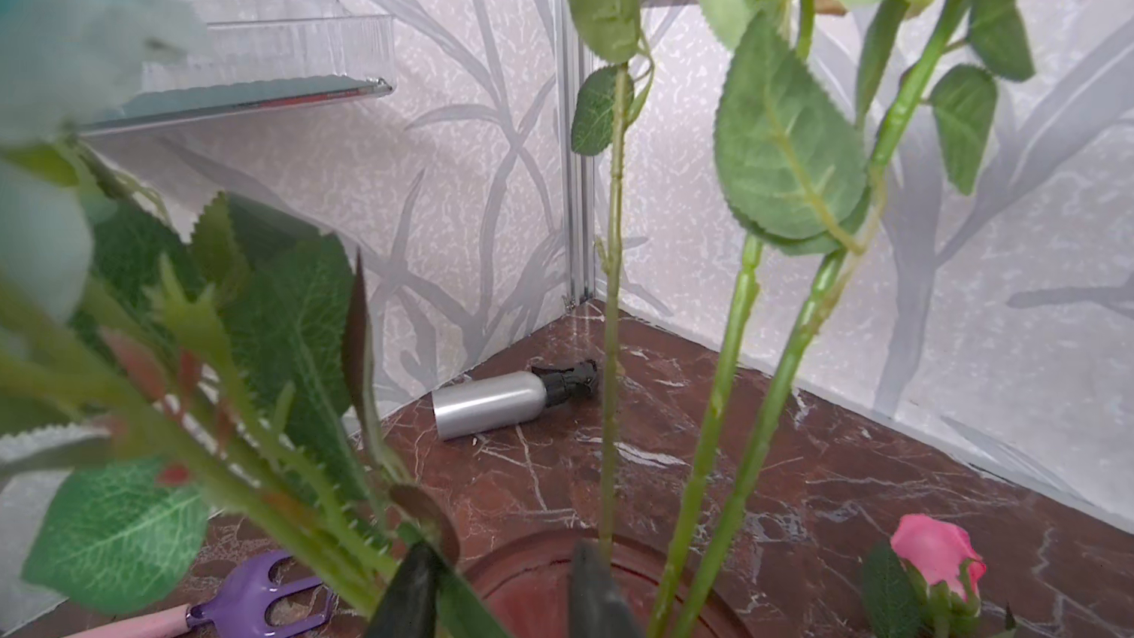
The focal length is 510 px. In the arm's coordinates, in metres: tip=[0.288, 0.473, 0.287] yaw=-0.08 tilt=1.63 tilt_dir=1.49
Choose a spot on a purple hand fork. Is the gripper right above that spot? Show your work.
Purple hand fork: at (228, 608)
Where the gripper would land: (496, 615)
Error right in the picture ≈ -0.227 m
Error up in the picture ≈ 0.191 m
Picture right, in the arm's axes = (cos(yaw), sin(yaw)) = (cos(-0.08), sin(-0.08)) = (0.997, -0.080)
Picture up, in the arm's axes = (-sin(yaw), cos(yaw)) = (0.080, 0.997)
Move = error right × picture right + error up × picture up = -0.227 × (0.997, -0.080) + 0.191 × (0.080, 0.997) = (-0.211, 0.209) m
Target = tip + move = (0.288, 0.473) + (-0.211, 0.209) = (0.077, 0.682) m
Distance to move = √((-0.211)² + 0.209²) = 0.297 m
Lined up (within 0.02 m)? 0.297 ≥ 0.02, so no
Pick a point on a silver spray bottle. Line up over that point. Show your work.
Silver spray bottle: at (495, 401)
Where the gripper would land: (496, 615)
Error right in the picture ≈ -0.020 m
Error up in the picture ≈ 0.355 m
Picture right, in the arm's axes = (cos(yaw), sin(yaw)) = (cos(-0.08), sin(-0.08)) = (0.997, -0.080)
Picture up, in the arm's axes = (-sin(yaw), cos(yaw)) = (0.080, 0.997)
Move = error right × picture right + error up × picture up = -0.020 × (0.997, -0.080) + 0.355 × (0.080, 0.997) = (0.008, 0.356) m
Target = tip + move = (0.288, 0.473) + (0.008, 0.356) = (0.296, 0.829) m
Distance to move = √(0.008² + 0.356²) = 0.356 m
Already lined up (within 0.02 m)? 0.356 ≥ 0.02, so no
